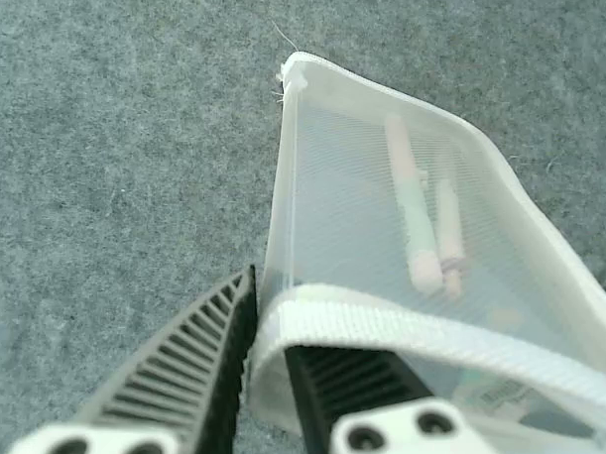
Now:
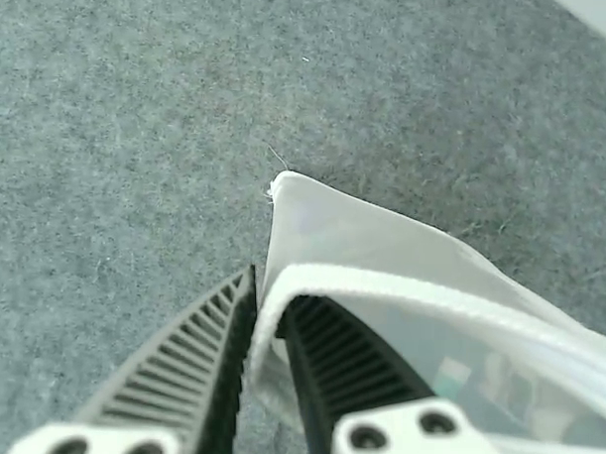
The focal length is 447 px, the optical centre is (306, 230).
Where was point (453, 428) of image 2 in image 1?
on the gripper
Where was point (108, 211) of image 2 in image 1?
[123, 140]
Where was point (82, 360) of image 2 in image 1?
[95, 302]
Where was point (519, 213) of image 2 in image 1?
[567, 151]
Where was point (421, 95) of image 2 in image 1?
[460, 21]
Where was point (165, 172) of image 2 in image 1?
[184, 99]
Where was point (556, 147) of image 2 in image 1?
out of view
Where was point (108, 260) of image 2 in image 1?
[123, 192]
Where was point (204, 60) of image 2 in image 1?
out of view
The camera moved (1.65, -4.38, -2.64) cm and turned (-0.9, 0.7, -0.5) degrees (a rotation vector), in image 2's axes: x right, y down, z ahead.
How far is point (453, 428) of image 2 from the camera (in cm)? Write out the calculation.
In image 1: it moves with the camera, so can't triangulate
Estimated depth: about 7.6 cm
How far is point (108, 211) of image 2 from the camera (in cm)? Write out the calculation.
In image 1: (123, 140)
Lens distortion: small
Without the rotation = (123, 140) rotated by (0.9, -0.7, 0.5) degrees = (117, 131)
Disparity in y = 131 - 211 = -80 px
Pixels from centre = 131 - 230 = -99 px
Depth = (focal length * move down - pixels from centre * move ahead) / disparity = (447 * (-4.38) - (-99) * (-2.64)) / (-80) = (-1957.86 - 261.36) / (-80) = -2219.22 / (-80) = 27.7 cm
